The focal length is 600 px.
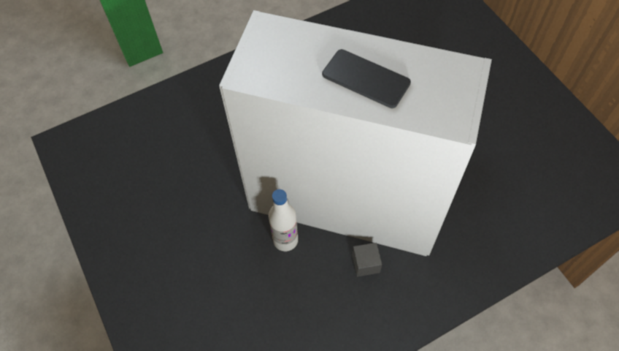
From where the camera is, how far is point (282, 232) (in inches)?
52.34

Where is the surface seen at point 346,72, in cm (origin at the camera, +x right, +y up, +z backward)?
(6.5, 18.0, -105.3)

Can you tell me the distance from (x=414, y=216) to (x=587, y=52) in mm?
679

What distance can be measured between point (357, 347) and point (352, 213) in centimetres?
29.3

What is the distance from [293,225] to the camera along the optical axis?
1.33 m

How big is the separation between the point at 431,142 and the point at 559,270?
133.7cm

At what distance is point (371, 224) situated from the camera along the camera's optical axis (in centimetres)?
135.0

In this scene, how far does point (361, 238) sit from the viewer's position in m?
1.43

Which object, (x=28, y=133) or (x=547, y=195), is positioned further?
(x=28, y=133)

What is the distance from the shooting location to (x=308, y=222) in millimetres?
1445

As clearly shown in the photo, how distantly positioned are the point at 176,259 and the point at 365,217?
0.46m

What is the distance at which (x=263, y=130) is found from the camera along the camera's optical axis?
1.14 m

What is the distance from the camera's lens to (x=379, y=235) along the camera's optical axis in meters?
1.39

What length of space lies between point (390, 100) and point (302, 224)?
52.7cm

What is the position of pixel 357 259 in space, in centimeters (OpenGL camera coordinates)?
(10.8, -18.9, -135.6)

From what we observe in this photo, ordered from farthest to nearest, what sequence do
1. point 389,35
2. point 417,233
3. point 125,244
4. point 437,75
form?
1. point 389,35
2. point 125,244
3. point 417,233
4. point 437,75

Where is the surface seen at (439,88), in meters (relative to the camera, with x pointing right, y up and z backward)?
(0.226, 0.152, -1.043)

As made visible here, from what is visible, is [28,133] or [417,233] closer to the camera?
[417,233]

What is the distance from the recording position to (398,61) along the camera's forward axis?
3.523 feet

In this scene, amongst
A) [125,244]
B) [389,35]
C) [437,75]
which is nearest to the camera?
[437,75]

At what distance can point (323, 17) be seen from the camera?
178.9 cm

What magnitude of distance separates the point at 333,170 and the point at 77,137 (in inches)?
30.95

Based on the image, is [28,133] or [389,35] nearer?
[389,35]
